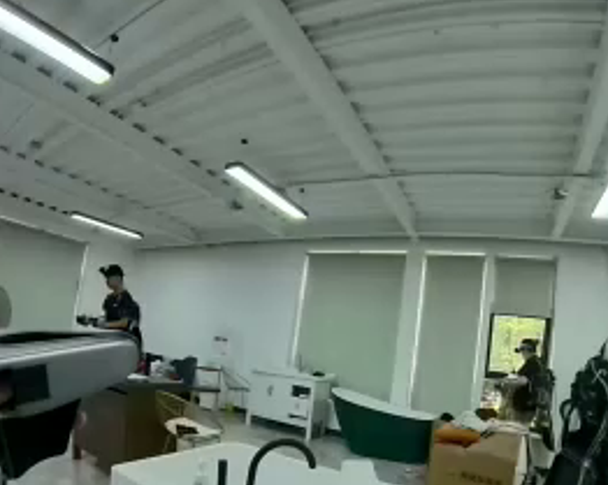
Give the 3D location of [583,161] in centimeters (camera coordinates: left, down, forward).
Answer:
(-189.9, -69.8, 206.5)

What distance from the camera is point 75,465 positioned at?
7.014ft

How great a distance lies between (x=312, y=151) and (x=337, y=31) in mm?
1369

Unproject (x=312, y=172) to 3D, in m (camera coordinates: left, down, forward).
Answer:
(-0.074, -0.700, 3.641)

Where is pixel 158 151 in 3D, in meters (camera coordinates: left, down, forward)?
(1.387, -0.900, 3.453)

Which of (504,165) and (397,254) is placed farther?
(397,254)

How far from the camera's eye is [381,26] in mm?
1867

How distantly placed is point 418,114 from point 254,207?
250.7 centimetres

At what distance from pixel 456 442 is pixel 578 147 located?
249.2 centimetres

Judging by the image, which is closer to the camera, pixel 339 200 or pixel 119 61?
pixel 119 61

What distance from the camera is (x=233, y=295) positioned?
541.1 cm

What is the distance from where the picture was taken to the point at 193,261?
6067 millimetres

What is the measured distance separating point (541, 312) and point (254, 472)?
3.768 meters

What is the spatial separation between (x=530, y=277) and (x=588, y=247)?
76.2 cm

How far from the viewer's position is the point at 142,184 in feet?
14.680

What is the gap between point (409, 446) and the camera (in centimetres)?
298.1

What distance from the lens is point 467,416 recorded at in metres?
2.439

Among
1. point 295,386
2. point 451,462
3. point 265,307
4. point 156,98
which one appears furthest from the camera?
point 265,307

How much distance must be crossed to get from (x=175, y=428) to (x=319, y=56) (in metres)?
2.527

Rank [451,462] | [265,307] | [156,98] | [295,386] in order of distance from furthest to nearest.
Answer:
1. [265,307]
2. [295,386]
3. [156,98]
4. [451,462]

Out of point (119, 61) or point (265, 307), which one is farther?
point (265, 307)

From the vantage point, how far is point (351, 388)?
4.082m

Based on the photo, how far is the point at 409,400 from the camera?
3.680 meters
